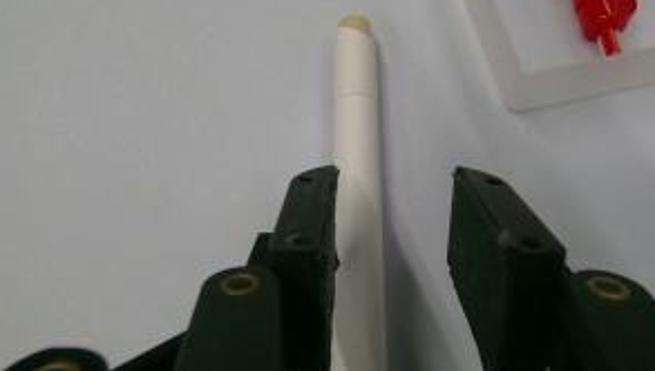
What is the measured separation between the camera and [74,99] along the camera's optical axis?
159mm

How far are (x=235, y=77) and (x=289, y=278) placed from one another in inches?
3.79

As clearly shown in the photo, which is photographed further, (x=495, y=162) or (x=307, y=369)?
(x=495, y=162)

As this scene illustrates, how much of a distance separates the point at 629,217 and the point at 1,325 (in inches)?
6.53

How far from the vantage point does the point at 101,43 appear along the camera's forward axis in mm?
166

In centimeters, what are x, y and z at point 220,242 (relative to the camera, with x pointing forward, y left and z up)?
(13.2, 2.9, -1.5)

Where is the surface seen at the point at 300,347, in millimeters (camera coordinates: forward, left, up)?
(75, 4, -25)

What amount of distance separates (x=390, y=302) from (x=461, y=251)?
0.04 m

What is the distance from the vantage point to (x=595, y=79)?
0.12 metres

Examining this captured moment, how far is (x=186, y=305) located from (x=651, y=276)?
0.12 meters

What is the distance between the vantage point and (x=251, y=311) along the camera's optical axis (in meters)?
0.06

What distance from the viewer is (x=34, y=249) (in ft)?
0.46

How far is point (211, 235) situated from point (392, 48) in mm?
77

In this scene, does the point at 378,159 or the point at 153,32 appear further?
the point at 153,32

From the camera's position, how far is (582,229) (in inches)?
4.70

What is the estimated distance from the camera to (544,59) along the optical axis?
139mm

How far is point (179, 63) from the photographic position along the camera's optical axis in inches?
6.21

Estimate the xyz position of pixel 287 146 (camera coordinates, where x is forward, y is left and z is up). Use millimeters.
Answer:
(140, 11, 11)

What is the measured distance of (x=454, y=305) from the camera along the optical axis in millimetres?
117

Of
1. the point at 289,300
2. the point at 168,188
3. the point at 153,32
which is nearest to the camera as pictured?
the point at 289,300

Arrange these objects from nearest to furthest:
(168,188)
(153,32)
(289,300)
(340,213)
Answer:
(289,300)
(340,213)
(168,188)
(153,32)

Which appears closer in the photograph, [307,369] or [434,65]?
[307,369]

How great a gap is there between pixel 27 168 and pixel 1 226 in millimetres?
19
